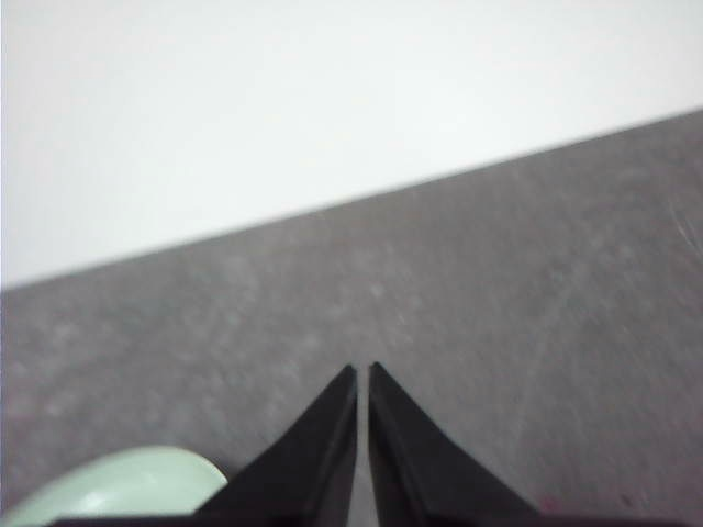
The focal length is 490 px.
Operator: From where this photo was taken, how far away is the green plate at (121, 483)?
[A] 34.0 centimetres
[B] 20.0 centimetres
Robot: A
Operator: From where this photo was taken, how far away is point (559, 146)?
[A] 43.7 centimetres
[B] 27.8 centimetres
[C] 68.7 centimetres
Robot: C
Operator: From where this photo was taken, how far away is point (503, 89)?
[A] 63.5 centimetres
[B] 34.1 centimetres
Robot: A
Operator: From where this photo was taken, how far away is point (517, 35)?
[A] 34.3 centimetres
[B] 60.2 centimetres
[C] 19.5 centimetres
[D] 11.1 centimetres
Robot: B
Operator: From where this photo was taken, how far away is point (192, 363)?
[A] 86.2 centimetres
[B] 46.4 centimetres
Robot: B
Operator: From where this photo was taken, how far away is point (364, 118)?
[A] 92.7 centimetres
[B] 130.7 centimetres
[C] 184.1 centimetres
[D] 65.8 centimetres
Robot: D
